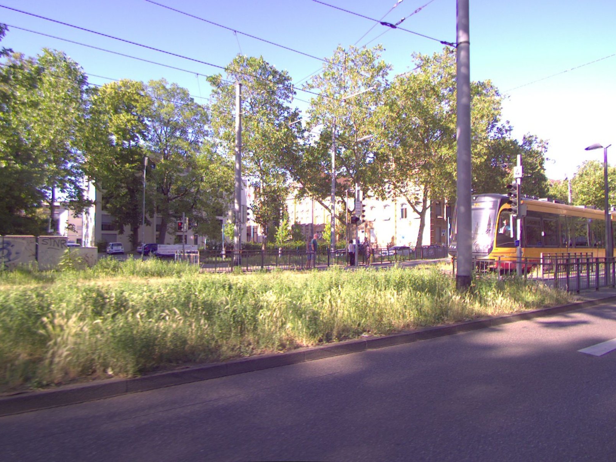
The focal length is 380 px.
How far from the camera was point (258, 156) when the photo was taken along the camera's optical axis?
3025cm

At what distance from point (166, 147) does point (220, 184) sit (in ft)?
86.0

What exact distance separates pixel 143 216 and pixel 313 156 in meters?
27.9

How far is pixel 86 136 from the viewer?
788 inches

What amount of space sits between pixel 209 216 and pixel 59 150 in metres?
27.4

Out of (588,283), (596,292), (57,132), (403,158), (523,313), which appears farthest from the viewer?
(403,158)

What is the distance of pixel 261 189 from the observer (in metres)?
29.7

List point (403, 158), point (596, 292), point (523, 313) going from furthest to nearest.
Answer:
1. point (403, 158)
2. point (596, 292)
3. point (523, 313)

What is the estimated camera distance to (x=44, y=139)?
18604 millimetres

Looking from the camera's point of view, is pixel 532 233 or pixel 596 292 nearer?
pixel 596 292

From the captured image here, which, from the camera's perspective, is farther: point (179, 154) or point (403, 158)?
point (179, 154)

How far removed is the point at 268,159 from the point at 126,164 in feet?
90.6

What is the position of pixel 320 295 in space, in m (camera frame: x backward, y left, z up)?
(-6.31, -0.19, -1.04)

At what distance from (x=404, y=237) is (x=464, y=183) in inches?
2312

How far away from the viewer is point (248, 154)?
28.5m

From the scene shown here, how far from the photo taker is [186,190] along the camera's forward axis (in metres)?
53.9

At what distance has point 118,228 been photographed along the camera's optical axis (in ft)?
167

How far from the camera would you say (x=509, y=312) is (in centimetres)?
734

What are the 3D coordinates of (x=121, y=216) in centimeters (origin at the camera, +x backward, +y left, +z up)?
(-5288, 2664, 200)

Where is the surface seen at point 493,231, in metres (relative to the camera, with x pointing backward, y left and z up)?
(-16.05, -7.66, -0.02)

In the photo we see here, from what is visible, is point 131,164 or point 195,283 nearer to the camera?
point 195,283

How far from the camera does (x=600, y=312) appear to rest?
8193mm

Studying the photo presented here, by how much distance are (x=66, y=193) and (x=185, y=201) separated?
27.2 m
